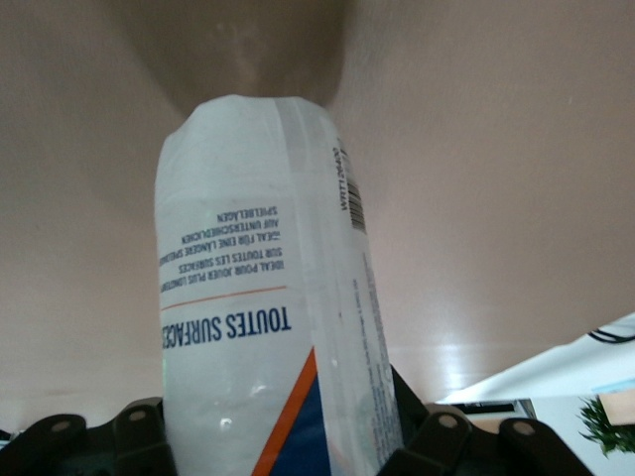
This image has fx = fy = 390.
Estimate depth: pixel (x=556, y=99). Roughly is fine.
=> 17 cm
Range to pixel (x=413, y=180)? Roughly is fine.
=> 21 cm
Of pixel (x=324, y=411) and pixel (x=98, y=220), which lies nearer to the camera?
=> pixel (x=324, y=411)
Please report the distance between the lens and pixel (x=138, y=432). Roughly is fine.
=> 10 cm
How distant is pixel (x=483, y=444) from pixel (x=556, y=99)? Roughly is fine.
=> 15 cm
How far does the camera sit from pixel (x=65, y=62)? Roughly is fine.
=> 14 cm
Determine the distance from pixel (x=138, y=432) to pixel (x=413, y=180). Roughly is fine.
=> 17 cm
